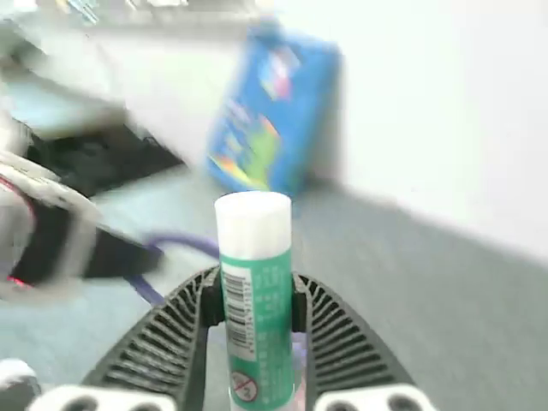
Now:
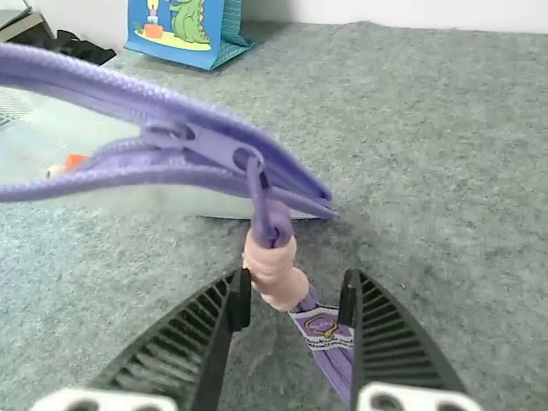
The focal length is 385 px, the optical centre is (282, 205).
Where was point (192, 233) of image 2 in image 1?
hidden
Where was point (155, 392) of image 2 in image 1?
on the gripper
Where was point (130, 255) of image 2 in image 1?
hidden
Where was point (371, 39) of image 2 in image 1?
[398, 226]
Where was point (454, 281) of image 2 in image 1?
out of view
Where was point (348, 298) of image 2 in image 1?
on the gripper
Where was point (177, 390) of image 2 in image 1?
on the gripper
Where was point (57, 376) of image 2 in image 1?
out of view
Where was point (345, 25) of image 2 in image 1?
[380, 208]
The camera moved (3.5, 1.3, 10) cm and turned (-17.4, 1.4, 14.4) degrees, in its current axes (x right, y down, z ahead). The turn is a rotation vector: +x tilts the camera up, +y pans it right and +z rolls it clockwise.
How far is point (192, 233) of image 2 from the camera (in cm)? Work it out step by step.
Same point in image 1: hidden, so can't triangulate
Estimated depth ≈ 30.2 cm
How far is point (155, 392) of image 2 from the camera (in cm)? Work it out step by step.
Same point in image 1: it moves with the camera, so can't triangulate
Estimated depth ≈ 7.6 cm
